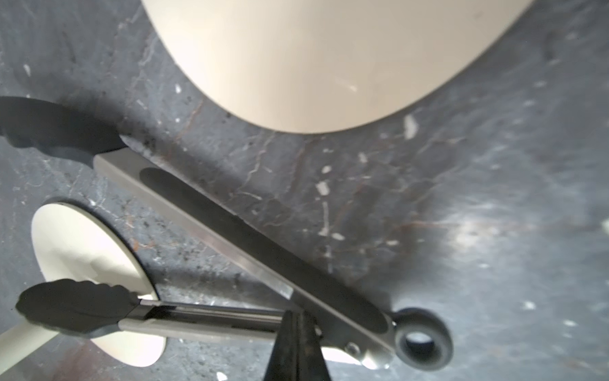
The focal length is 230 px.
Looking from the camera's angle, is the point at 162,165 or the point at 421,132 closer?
the point at 421,132

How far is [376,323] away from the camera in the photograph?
0.304ft

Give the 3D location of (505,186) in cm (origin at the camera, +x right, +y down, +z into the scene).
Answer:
(6.3, -0.1, 7.2)

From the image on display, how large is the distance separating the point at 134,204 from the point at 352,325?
134 millimetres

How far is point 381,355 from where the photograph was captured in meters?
0.089

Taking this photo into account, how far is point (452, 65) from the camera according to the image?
6.5cm

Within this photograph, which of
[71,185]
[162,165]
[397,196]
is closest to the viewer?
[397,196]

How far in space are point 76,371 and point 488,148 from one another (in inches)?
16.88

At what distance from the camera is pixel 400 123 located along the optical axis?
0.076 meters

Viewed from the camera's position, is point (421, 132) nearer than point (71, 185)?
Yes

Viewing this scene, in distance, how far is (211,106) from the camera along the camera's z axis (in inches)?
3.80

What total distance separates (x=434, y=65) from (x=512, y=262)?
66mm

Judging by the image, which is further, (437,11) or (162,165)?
(162,165)

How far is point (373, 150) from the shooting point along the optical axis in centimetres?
8.1

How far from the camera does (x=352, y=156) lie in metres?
0.084

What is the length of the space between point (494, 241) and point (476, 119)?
0.039m

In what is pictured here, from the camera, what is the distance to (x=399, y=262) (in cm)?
9.1

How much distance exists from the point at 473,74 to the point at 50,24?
0.616 ft

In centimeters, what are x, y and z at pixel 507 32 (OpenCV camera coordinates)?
(5.4, -3.9, 6.2)

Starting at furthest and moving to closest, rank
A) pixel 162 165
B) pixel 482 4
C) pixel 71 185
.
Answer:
pixel 71 185 → pixel 162 165 → pixel 482 4

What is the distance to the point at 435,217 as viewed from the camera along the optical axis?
8.2 cm

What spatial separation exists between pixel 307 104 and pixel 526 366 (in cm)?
12.2

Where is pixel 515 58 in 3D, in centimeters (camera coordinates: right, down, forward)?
(5.7, -3.3, 6.3)
